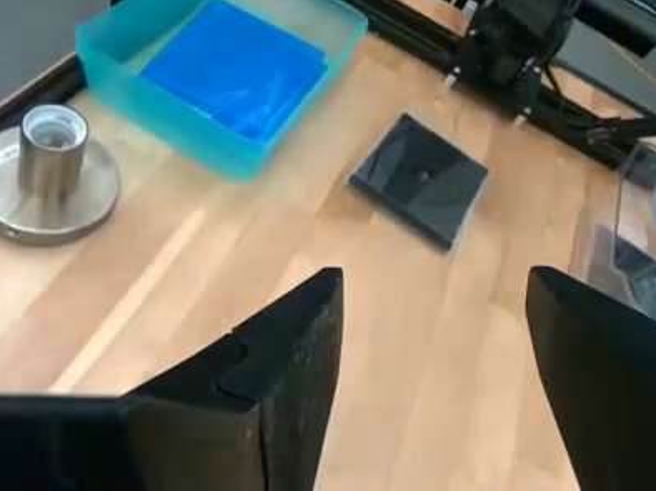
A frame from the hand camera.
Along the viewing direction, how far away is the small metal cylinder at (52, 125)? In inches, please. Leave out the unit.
14
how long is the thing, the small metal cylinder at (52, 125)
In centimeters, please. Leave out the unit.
7
